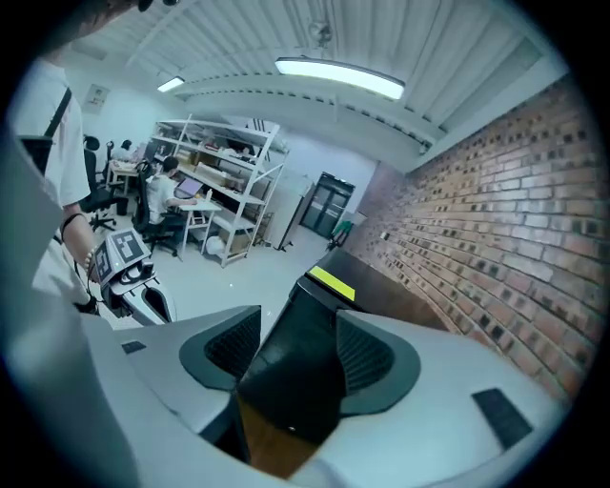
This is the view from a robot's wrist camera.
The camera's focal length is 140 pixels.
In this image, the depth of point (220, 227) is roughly 6.6 feet.
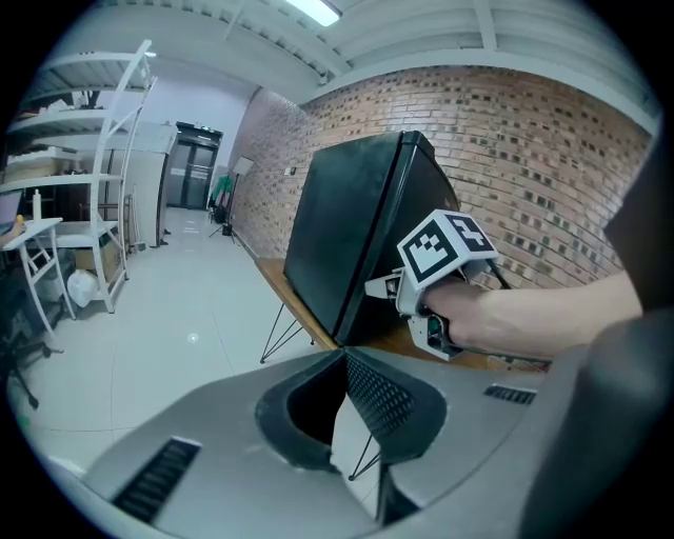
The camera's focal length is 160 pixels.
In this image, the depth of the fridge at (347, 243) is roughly 1.1 feet.
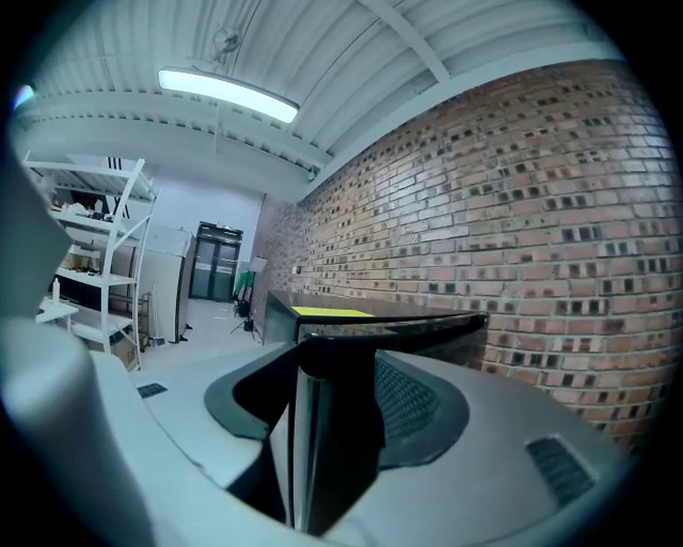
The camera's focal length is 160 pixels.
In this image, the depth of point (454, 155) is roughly 2.1 feet.
